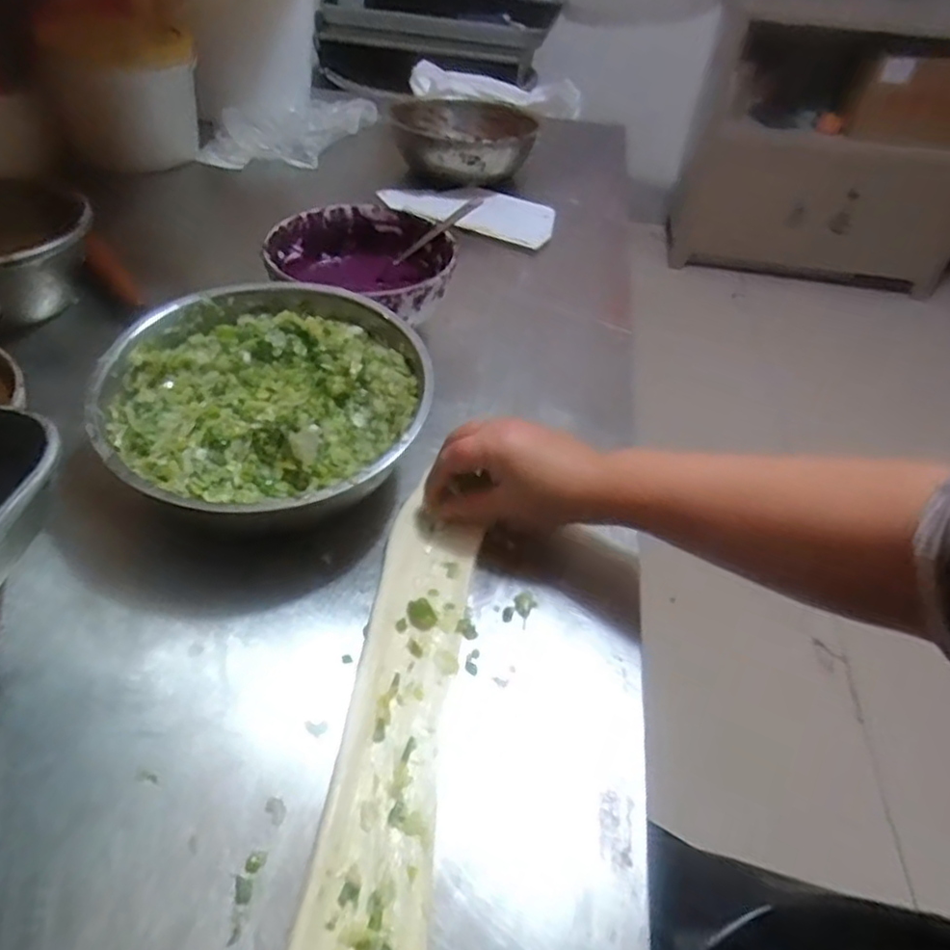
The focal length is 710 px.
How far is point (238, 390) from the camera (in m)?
0.488
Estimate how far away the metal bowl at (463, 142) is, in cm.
102.6
